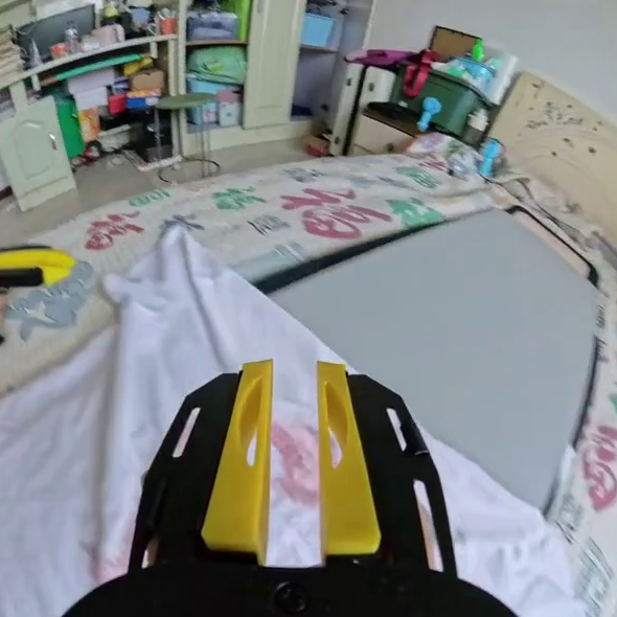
farther from camera (the point at (185, 224) vs the point at (305, 405)) - the point at (185, 224)
the point at (312, 359)–the point at (305, 405) distance - 2.9 inches
the point at (441, 146) distance to camera - 67.1 inches
depth to the point at (312, 359) - 17.2 inches
the point at (181, 231) distance from viewpoint - 25.2 inches
Euclidean distance the point at (185, 224) to the point at (181, 231) - 3.2 inches
